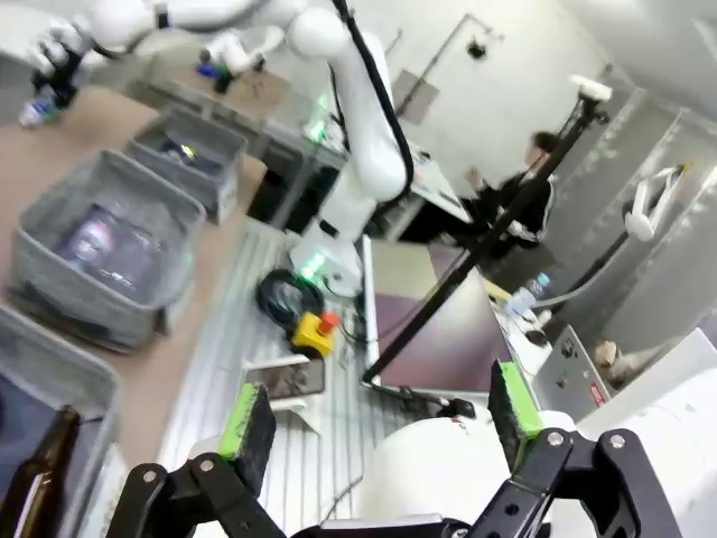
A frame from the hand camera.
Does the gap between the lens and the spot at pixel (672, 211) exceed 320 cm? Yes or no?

No.

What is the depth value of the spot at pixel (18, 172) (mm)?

520 mm.

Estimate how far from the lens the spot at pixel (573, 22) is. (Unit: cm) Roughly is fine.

266 cm.

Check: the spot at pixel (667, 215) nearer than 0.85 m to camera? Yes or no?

No.

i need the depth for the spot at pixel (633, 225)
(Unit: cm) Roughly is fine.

109 cm.

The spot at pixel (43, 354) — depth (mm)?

346 mm.

